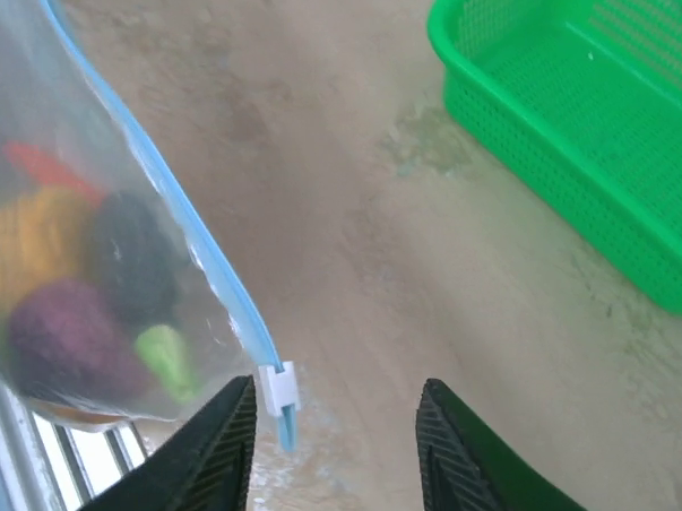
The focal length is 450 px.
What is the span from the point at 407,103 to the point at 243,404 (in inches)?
16.53

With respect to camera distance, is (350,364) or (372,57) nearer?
(350,364)

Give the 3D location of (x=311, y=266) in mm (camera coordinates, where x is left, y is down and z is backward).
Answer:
(25, 9, -380)

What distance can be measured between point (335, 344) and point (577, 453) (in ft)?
0.655

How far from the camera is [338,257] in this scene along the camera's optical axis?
15.13 inches

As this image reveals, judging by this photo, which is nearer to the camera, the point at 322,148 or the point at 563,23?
the point at 322,148

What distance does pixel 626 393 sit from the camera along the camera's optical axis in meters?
0.355

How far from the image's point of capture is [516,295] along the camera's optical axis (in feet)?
1.247

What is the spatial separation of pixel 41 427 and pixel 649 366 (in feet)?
1.557

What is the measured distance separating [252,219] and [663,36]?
44.0cm

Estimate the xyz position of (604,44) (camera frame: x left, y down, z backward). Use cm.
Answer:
(-28.6, -22.9, -48.1)

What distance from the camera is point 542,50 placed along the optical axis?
1.576ft

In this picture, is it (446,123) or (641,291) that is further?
(446,123)

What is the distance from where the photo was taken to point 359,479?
32.2cm

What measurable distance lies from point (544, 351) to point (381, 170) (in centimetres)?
21.0

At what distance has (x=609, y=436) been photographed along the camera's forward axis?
342mm

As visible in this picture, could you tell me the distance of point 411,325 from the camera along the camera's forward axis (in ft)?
1.201

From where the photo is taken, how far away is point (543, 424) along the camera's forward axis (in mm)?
343

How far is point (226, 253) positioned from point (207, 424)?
32.0 centimetres

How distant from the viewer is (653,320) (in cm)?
37.8

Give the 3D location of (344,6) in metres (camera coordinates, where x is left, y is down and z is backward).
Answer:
(-0.004, -0.281, -0.496)
